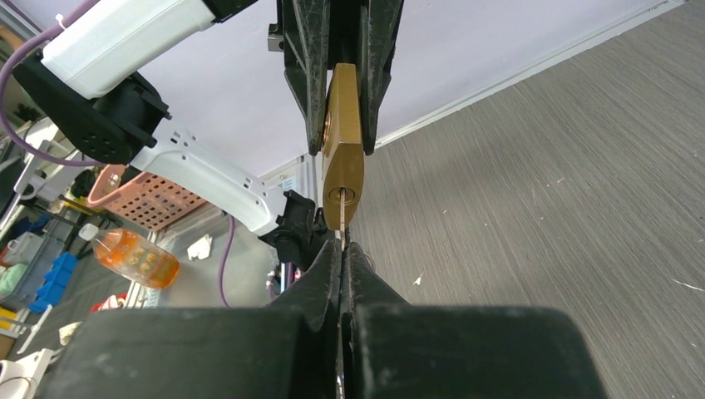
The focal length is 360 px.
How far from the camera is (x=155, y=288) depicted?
803 mm

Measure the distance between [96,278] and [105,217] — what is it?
71.1cm

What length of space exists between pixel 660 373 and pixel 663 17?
0.571 meters

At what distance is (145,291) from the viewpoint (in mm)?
839

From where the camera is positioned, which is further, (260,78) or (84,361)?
(260,78)

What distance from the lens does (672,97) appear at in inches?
19.44

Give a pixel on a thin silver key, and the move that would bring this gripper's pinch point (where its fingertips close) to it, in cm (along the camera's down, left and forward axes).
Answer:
(342,218), offset (-1.1, 0.0, 2.4)

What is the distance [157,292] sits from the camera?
2.680 feet

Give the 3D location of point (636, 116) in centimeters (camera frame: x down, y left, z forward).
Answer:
(-12.4, -40.9, 50.4)

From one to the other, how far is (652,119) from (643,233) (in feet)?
0.606

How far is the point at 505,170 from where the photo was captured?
0.558 metres

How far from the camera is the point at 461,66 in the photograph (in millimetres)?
731

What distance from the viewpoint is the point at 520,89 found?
2.116 ft

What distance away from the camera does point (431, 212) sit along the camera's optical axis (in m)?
0.581

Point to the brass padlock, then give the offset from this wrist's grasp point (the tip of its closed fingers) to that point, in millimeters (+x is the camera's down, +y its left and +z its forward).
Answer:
(342, 145), offset (-41, -1, -8)

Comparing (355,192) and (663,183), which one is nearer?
(355,192)

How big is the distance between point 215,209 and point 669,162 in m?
0.869

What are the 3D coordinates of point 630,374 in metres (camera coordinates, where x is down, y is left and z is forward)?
(0.166, -0.276, 0.347)

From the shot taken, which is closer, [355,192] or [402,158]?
[355,192]
